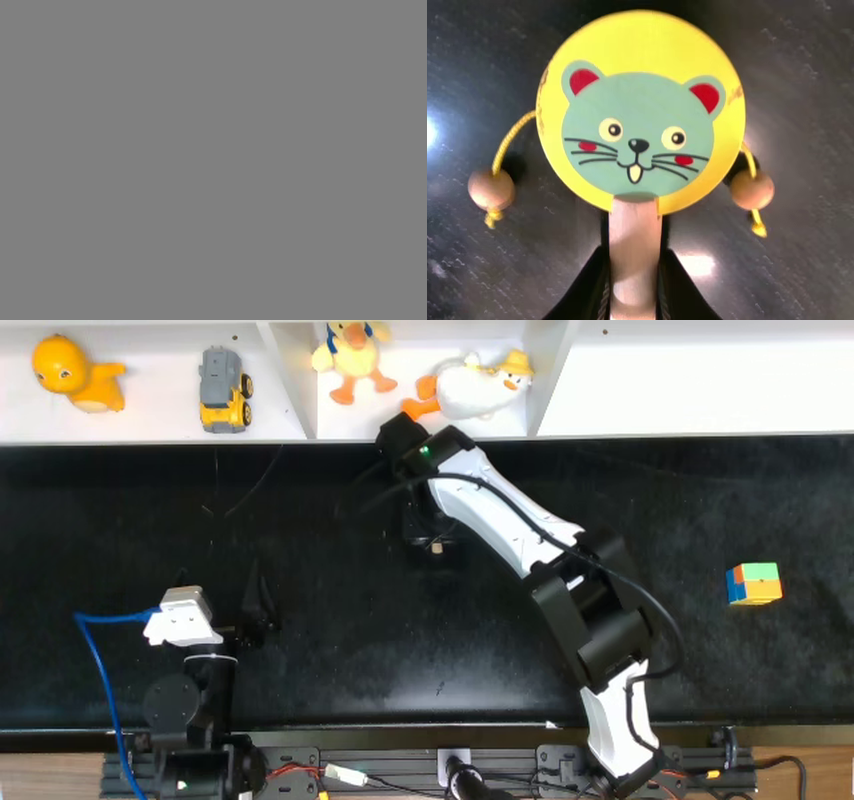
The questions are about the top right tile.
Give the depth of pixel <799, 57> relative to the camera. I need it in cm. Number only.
7.7
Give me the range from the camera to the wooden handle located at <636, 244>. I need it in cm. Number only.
8.1
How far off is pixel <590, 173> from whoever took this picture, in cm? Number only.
7.8
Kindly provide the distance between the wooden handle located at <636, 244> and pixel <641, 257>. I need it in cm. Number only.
0.4
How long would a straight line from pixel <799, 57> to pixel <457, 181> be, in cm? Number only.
10.8
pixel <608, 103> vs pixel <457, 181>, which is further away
pixel <457, 181>
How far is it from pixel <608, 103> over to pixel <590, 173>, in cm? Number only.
1.9
